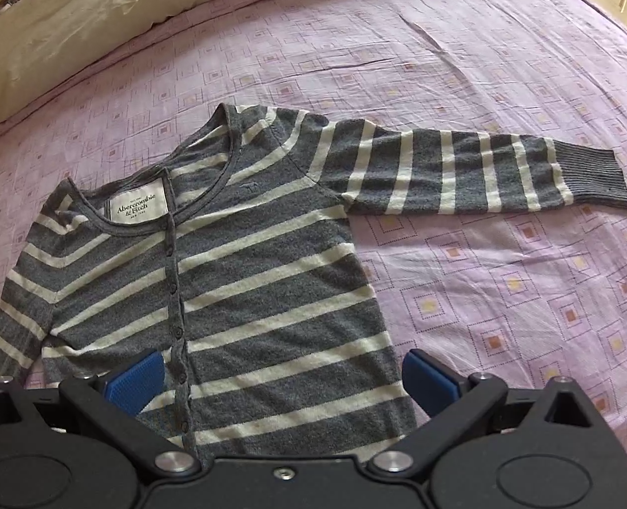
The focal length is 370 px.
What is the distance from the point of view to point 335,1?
540mm

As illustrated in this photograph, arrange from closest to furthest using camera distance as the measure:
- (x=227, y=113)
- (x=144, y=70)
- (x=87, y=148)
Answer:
(x=227, y=113) → (x=87, y=148) → (x=144, y=70)

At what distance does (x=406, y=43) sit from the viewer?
1.482ft

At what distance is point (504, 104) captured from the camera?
377mm

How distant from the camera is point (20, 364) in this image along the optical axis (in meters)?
0.296

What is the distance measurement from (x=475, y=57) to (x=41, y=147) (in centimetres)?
69.0

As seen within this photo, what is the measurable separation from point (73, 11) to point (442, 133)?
765mm

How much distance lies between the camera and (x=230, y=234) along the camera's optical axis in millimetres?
329

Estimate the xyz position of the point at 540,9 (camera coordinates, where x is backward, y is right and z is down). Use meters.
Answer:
(-0.483, 0.432, -0.456)

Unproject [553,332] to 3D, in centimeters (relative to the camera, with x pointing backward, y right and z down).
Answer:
(-25.2, 19.6, 6.1)

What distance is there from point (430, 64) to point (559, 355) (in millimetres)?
372

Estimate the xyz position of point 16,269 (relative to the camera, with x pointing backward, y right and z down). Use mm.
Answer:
(-357, -369, 15)

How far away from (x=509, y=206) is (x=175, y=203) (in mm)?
321

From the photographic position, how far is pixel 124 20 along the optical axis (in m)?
0.522

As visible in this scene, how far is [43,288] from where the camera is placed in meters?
0.335

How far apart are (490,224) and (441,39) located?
0.317m

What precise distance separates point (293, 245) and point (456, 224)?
143mm

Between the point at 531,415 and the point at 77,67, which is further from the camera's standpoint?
the point at 77,67

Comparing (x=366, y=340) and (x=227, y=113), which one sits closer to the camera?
(x=366, y=340)

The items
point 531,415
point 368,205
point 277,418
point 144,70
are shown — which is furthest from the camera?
point 144,70

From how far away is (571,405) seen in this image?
2.81 inches

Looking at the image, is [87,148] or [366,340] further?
[87,148]

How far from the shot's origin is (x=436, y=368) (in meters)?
0.110
